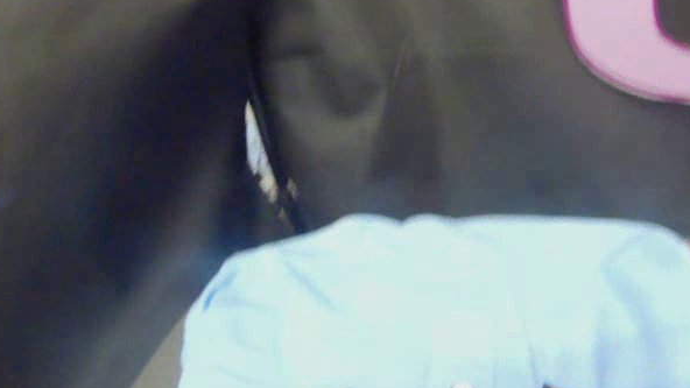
What's the range from the camera to pixel (181,199) in millimeters?
about 308 millimetres
How far into the scene is pixel (593,108), counting from the camera in millimeters?
about 347 millimetres
Along the camera's depth axis, how much farther is pixel (674,182) than pixel (194,30) in millimeters?
about 74 millimetres
What depth does the camera see pixel (366,93) at in millimeters?
about 389 millimetres
